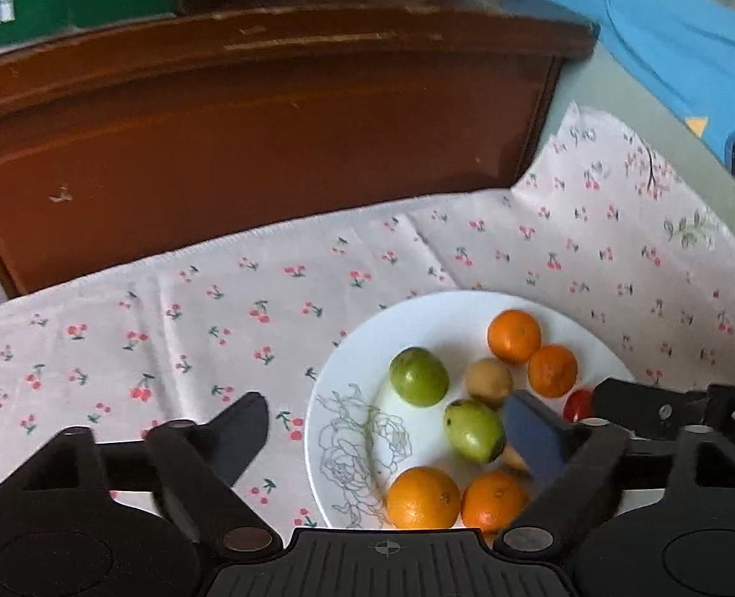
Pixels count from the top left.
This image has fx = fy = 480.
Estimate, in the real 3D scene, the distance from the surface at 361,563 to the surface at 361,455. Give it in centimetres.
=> 18.2
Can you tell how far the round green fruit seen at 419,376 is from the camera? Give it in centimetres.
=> 24.7
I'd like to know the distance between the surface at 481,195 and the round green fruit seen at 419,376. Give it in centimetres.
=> 20.5
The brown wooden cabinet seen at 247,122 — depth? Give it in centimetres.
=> 27.7
